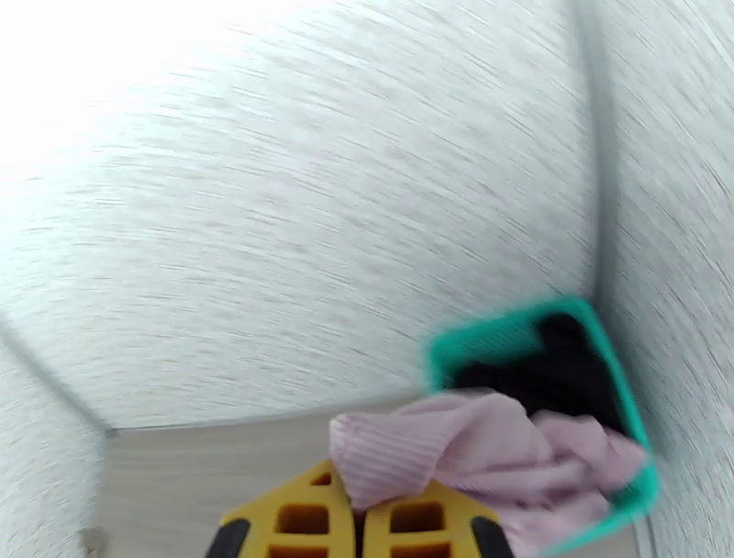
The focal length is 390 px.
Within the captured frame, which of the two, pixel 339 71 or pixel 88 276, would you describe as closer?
pixel 339 71

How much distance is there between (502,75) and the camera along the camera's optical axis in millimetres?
347

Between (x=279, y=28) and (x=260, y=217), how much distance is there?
9.10 inches

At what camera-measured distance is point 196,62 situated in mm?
335

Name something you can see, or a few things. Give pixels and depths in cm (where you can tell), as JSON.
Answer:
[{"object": "basket", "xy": [476, 335], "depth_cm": 55.8}, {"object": "black garment", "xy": [550, 362], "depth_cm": 47.1}, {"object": "pink shirt", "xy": [476, 453]}]

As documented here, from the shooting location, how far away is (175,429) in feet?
2.503

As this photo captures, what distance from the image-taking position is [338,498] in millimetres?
69

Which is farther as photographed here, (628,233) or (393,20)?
(628,233)

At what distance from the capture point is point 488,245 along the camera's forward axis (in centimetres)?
48.3

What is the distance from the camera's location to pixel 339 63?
346mm

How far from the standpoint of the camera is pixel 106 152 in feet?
1.287

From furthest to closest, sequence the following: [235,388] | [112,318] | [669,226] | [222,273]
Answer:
1. [235,388]
2. [112,318]
3. [222,273]
4. [669,226]

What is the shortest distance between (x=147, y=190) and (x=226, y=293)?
0.189 meters

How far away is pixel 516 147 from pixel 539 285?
21.9 cm

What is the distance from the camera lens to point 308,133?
395 millimetres

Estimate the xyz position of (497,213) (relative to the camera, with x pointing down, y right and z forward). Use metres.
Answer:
(-0.088, 0.165, 0.454)

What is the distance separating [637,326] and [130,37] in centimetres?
73.5

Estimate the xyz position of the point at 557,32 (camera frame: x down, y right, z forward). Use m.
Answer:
(-0.272, 0.210, 0.304)
